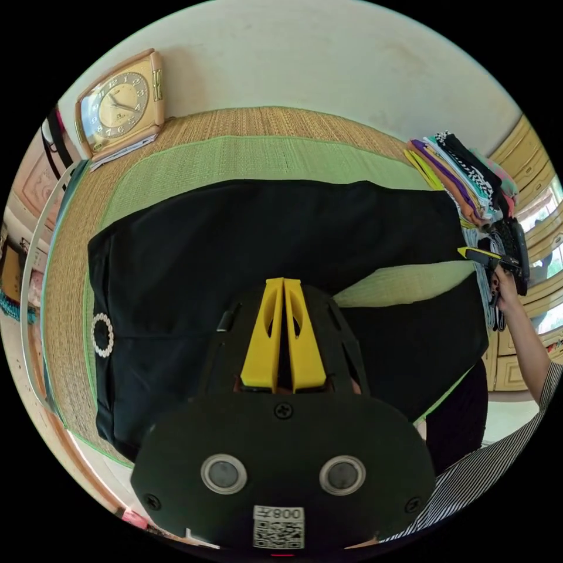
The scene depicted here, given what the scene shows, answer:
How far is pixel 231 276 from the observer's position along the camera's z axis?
23.2cm

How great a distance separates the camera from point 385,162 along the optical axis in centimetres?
40.6

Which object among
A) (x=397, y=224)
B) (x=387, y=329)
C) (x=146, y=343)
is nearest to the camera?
(x=146, y=343)

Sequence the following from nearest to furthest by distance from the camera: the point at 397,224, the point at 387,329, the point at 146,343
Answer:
the point at 146,343, the point at 387,329, the point at 397,224

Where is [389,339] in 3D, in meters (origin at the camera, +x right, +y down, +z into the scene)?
(0.183, 0.091, 0.241)

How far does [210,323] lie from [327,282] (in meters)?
0.186

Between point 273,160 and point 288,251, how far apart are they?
0.243 metres

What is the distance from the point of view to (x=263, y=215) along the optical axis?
0.879 ft

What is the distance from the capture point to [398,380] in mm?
225

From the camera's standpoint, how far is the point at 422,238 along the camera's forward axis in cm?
32.6

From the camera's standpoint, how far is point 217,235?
24.4cm

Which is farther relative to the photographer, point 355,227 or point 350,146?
point 350,146

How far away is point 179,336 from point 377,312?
0.309 m

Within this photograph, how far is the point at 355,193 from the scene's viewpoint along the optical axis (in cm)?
31.4

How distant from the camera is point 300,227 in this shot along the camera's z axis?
0.898 feet

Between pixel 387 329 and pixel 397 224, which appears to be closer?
pixel 387 329

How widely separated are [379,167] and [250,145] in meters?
0.395

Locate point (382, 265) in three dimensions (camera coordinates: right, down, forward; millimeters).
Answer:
(194, -40, 289)

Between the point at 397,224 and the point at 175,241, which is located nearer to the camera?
the point at 175,241

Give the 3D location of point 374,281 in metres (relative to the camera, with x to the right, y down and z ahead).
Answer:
(0.170, -0.010, 0.280)

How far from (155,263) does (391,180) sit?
0.633 m

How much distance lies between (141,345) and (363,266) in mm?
391

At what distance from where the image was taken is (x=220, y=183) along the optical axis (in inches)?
10.63
